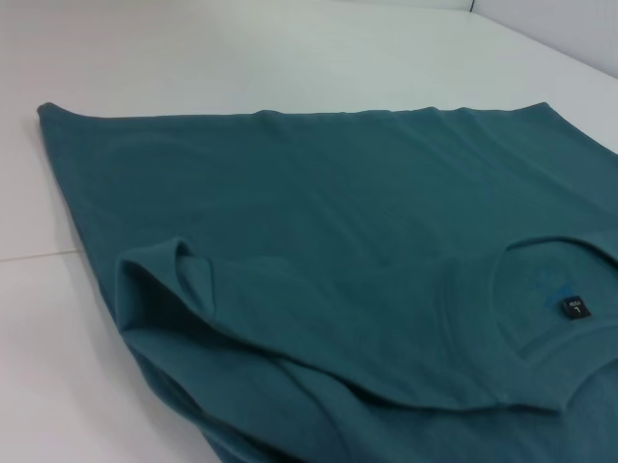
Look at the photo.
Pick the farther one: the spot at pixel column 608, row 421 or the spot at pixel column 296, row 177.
spot at pixel column 296, row 177
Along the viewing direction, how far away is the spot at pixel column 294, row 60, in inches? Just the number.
26.6
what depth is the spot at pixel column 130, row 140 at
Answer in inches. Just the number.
17.4
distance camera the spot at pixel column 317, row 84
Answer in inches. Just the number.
24.5
